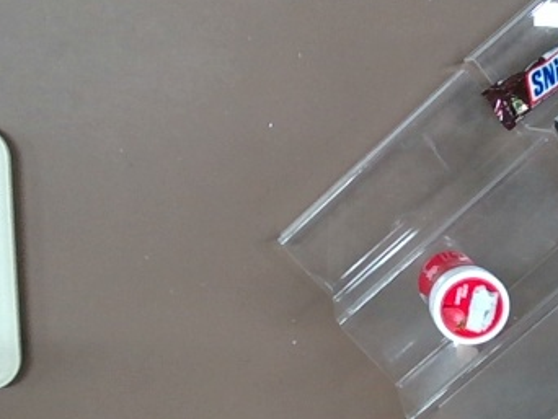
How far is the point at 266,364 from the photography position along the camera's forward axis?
629 mm

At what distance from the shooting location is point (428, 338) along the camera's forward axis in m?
0.59

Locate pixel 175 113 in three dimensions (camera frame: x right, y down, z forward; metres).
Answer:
(-0.095, -0.088, 0.606)

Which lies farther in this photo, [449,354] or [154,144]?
[154,144]

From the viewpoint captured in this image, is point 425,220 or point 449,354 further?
point 425,220

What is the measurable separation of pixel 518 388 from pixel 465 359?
5.8cm

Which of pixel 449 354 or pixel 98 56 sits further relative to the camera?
pixel 98 56

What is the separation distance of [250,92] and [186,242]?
0.15 metres

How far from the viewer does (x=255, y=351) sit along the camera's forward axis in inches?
24.74

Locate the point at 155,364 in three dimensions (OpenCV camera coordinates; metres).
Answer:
(-0.121, 0.153, 0.641)

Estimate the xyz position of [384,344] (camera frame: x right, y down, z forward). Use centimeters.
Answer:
(10.0, 12.9, 60.5)

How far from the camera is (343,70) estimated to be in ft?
1.92

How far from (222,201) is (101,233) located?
4.74 inches

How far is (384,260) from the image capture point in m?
0.60

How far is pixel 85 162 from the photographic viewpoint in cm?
62.0

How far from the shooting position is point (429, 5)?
1.876 feet

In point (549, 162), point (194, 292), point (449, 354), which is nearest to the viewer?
point (449, 354)

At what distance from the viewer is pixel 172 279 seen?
2.056 ft

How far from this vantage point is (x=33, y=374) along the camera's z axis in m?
0.66

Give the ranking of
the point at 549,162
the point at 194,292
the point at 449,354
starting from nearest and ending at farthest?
the point at 449,354 → the point at 549,162 → the point at 194,292

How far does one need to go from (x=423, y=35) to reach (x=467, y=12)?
0.140ft

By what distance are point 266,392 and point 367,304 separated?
0.14 metres

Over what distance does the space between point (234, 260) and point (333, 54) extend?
21.1cm
